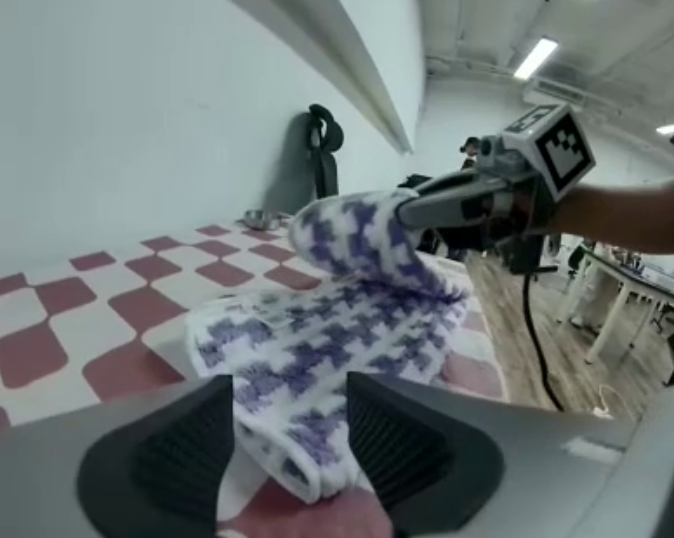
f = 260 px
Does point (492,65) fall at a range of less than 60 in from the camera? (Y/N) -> N
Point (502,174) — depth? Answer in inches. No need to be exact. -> 9 in
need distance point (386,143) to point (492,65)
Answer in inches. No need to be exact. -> 110 in
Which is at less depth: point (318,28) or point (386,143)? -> point (318,28)
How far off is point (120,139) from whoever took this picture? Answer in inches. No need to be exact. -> 13 in
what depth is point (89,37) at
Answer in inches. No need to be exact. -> 8 in
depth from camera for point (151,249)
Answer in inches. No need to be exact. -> 15 in
